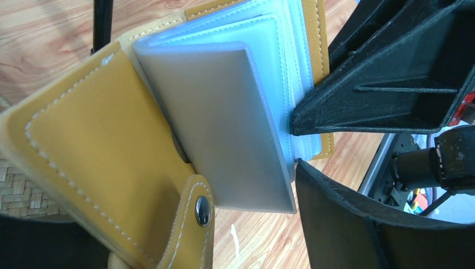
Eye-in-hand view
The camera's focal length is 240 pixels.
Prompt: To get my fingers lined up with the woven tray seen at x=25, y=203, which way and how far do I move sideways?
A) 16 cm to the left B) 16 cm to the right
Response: A) 16 cm to the left

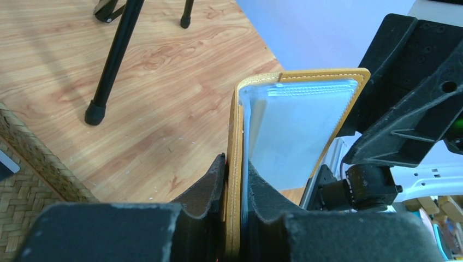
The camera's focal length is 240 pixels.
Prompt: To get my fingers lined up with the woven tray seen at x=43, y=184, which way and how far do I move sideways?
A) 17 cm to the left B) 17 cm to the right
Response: A) 17 cm to the left

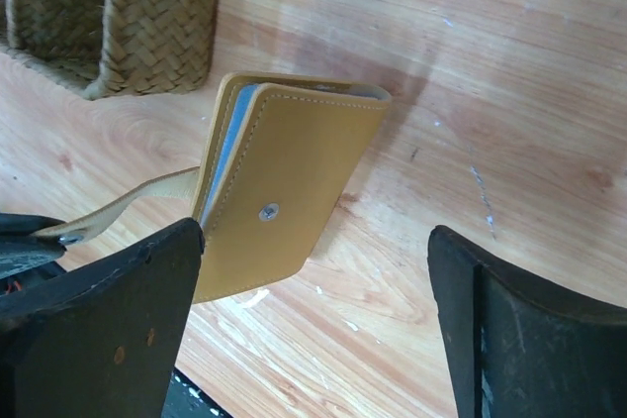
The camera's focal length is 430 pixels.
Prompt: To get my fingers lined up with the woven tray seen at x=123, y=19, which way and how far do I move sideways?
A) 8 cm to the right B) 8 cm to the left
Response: B) 8 cm to the left

